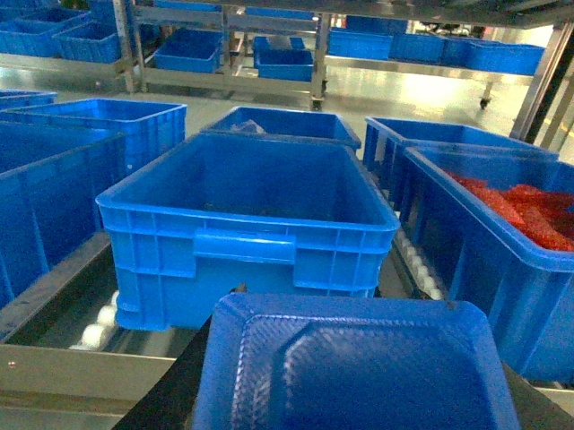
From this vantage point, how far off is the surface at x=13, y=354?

37.5cm

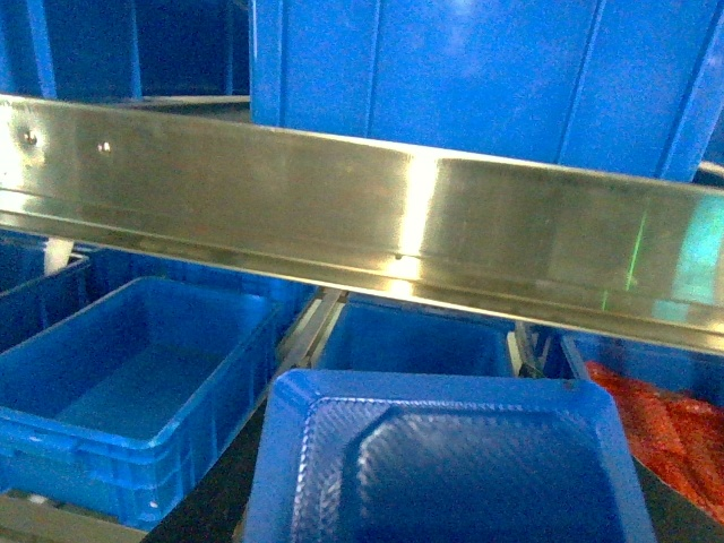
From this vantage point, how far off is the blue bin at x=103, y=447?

53.1cm

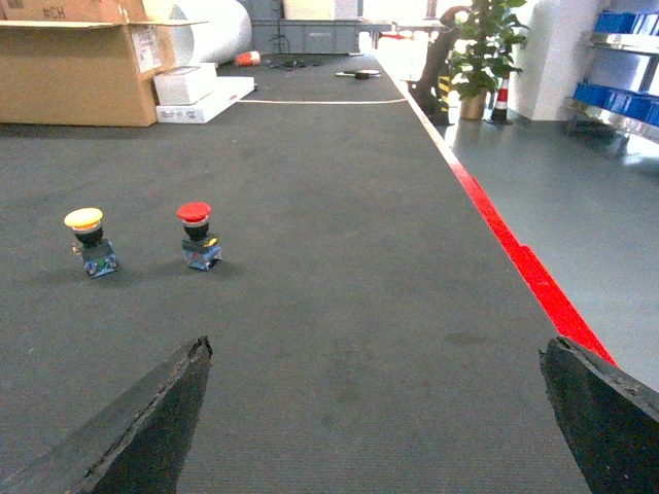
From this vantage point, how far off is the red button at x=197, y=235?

49.3cm

